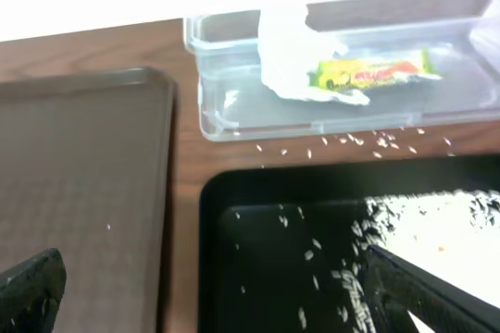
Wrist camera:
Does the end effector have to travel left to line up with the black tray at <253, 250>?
no

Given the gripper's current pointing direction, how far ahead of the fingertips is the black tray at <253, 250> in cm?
11.0

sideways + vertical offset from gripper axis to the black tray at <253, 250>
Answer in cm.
right: 3.5, down: 8.3

